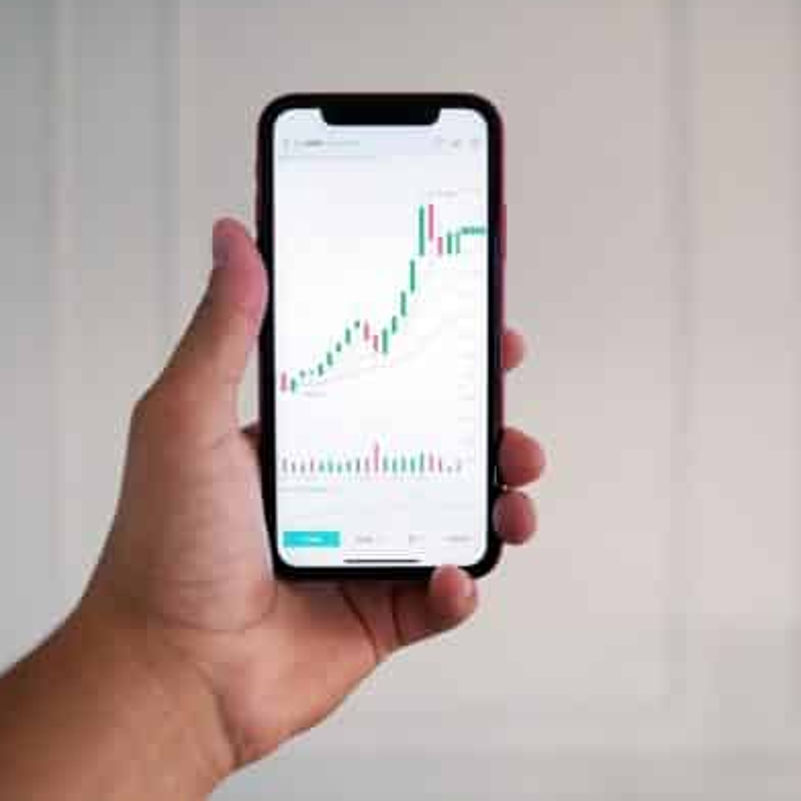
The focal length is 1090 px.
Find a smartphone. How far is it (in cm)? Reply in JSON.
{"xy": [379, 332], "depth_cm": 34.0}
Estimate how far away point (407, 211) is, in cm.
33.8
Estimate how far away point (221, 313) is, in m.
0.32
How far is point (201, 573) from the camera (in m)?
0.31
